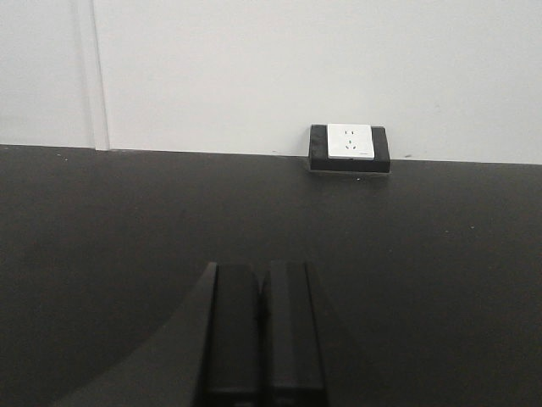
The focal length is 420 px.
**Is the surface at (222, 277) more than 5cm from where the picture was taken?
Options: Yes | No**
Yes

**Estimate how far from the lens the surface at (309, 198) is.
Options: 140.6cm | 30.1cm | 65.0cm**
65.0cm

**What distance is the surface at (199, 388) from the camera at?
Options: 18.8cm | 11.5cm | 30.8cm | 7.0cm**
7.0cm

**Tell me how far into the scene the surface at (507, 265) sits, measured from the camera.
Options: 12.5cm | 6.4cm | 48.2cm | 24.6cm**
48.2cm

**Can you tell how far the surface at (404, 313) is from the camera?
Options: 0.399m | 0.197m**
0.399m

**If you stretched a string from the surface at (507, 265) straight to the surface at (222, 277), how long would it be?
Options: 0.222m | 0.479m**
0.479m

